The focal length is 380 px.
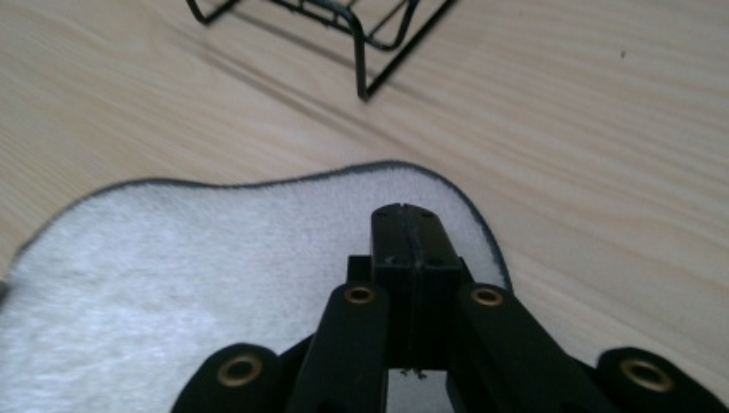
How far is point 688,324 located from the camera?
0.407 feet

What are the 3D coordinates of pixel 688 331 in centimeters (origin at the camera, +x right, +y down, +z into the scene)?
(10.7, 4.1, 12.3)

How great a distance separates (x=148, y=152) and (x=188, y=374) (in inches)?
3.84

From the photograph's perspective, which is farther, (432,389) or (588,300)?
(588,300)

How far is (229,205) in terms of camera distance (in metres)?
0.15

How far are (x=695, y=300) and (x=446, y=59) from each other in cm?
14.0

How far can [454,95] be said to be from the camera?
17.4 cm

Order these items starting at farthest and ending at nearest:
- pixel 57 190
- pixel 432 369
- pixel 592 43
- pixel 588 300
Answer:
pixel 592 43
pixel 57 190
pixel 588 300
pixel 432 369

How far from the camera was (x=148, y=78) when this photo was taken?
186mm

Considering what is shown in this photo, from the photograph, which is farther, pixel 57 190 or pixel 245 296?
pixel 57 190

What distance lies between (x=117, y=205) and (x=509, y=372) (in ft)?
0.52

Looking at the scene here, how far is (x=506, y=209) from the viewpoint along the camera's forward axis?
146 mm

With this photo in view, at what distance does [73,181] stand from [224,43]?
0.10 m

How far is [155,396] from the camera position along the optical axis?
0.12 m

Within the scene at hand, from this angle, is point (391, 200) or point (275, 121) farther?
point (275, 121)

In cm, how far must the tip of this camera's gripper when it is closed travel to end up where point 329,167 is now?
5.6

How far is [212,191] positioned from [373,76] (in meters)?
0.09

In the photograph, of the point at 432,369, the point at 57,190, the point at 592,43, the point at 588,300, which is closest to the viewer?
the point at 432,369

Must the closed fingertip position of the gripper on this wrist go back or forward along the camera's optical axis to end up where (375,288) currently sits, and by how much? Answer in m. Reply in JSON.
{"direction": "back", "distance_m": 0.040}

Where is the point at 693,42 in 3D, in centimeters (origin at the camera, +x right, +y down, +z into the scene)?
(16.3, -8.1, 18.4)

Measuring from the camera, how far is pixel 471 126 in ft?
0.54

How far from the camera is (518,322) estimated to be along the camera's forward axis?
0.06 meters

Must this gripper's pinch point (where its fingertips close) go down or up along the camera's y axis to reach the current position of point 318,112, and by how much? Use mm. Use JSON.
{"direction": "up", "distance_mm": 50}

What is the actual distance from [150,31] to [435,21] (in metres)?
0.15

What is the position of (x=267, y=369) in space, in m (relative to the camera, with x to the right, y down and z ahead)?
(-0.014, 0.024, 0.055)

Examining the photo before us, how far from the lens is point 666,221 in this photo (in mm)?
141

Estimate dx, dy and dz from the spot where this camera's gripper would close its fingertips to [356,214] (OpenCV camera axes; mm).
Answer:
(-12, -3, 35)
